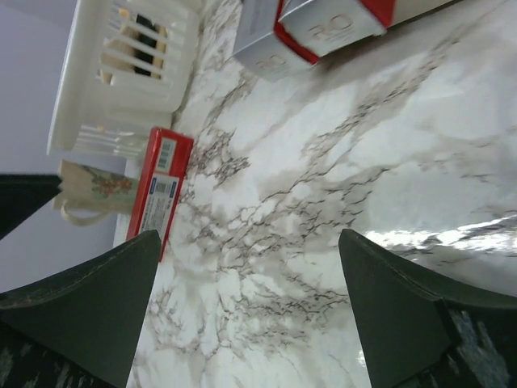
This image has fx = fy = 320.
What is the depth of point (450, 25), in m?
0.169
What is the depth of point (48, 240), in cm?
68.7
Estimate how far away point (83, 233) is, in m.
0.724
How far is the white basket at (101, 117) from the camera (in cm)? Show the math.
Real span ≈ 15.7 cm
Opposite edges: (63, 65), (185, 88)
Span in pixels = √((185 − 63)² + (88 − 65)²) = 124 px
Distance from the camera = focal length × real span ÷ span in pixels = 320 × 15.7 ÷ 124 = 40.5 cm
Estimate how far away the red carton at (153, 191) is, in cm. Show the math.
Real span ≈ 5.5 cm
Opposite edges: (138, 188), (178, 198)
Span in pixels = √((178 − 138)² + (198 − 188)²) = 41 px
Distance from the camera = focal length × real span ÷ span in pixels = 320 × 5.5 ÷ 41 = 42.9 cm
